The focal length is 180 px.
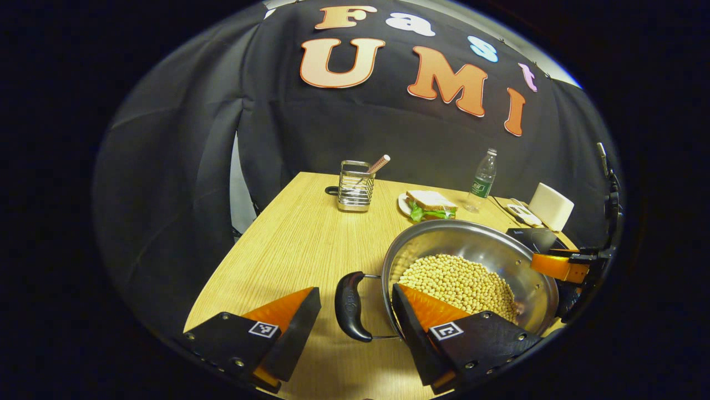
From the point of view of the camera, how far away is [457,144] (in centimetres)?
62.1

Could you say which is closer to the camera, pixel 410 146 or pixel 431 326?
pixel 431 326

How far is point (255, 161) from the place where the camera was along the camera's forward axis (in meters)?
0.63

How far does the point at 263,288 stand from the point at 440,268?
0.25 m

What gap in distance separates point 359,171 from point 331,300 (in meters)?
0.30

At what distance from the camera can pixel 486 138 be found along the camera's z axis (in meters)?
0.58

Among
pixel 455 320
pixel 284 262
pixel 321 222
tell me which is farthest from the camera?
pixel 321 222

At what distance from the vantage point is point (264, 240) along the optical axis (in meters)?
0.25

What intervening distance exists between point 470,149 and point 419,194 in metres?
0.45

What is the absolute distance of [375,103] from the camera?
571 mm

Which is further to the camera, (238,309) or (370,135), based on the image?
(370,135)

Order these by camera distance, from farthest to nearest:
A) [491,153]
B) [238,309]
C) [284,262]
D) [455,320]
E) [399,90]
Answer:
[399,90] → [491,153] → [284,262] → [238,309] → [455,320]

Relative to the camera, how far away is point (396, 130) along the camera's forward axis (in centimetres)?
62.0

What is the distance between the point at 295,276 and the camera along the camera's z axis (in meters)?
0.20

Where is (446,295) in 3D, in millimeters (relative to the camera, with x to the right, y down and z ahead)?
(122, 138, 183)

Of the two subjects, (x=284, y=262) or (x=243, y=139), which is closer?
(x=284, y=262)

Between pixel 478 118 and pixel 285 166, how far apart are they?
90.2 cm

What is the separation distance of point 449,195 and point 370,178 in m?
0.40

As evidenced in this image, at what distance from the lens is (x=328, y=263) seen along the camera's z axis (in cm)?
24.2

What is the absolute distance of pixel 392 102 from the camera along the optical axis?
1.847 feet

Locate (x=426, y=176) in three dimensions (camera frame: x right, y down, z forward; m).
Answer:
(0.307, -0.133, 0.707)

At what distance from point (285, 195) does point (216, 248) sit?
1.479ft

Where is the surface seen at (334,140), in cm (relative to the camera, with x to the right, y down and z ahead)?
(-8.1, -28.9, 66.0)
